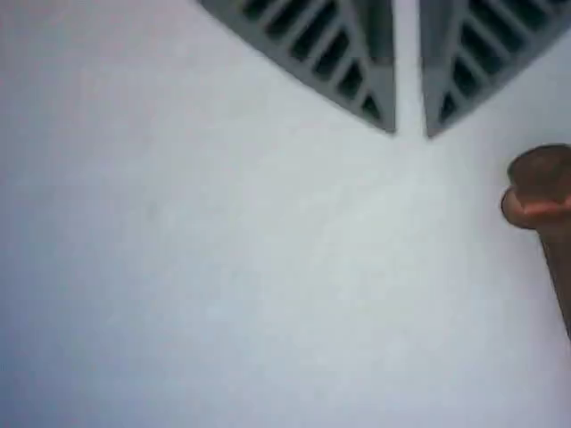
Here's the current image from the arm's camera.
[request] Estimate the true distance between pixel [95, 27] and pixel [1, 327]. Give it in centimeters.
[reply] 15.8 cm.
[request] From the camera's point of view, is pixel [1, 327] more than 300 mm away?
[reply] No.
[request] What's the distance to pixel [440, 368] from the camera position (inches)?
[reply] 5.7 in.
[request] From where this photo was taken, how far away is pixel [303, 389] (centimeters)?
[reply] 14.8 cm.
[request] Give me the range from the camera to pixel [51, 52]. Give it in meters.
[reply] 0.223 m.
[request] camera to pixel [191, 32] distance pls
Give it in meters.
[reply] 0.218 m.
